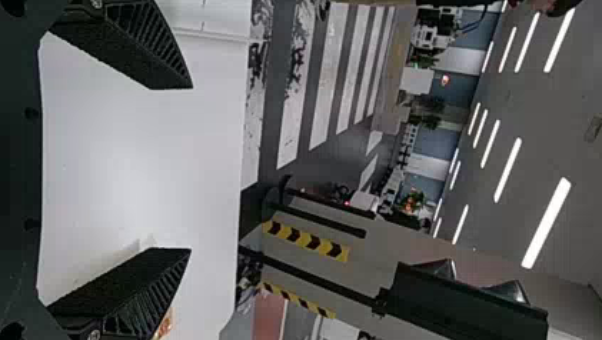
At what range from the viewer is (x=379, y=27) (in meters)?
4.88

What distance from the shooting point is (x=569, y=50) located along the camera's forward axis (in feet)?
14.46

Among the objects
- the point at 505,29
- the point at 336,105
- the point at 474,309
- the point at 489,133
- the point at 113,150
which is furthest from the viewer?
the point at 505,29

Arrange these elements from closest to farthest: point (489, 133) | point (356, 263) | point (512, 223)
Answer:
point (356, 263) → point (512, 223) → point (489, 133)

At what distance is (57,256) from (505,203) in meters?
6.21

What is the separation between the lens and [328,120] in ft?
12.36

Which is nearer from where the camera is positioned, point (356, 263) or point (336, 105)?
point (356, 263)

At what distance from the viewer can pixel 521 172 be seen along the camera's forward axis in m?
4.94

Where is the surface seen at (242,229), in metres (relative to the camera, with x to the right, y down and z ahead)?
(-0.465, 0.472, 2.466)

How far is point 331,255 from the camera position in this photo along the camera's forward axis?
2.55 meters

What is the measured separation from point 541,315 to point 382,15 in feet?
15.14

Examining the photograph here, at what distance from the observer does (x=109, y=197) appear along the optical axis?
433 mm

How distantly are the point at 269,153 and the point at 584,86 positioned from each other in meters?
3.91

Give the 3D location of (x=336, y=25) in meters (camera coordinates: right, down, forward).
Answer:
(0.367, -1.493, 3.165)

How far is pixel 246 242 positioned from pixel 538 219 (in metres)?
3.64

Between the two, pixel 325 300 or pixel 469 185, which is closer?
pixel 325 300

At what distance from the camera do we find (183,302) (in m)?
0.66

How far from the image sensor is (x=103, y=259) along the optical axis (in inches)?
17.82

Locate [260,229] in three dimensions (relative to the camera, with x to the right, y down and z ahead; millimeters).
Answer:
(-358, 532, 2782)

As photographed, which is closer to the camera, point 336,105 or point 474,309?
point 474,309

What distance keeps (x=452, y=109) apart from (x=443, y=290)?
13.91m

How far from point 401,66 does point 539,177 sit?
4.07 metres

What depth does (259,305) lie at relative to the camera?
319.2cm
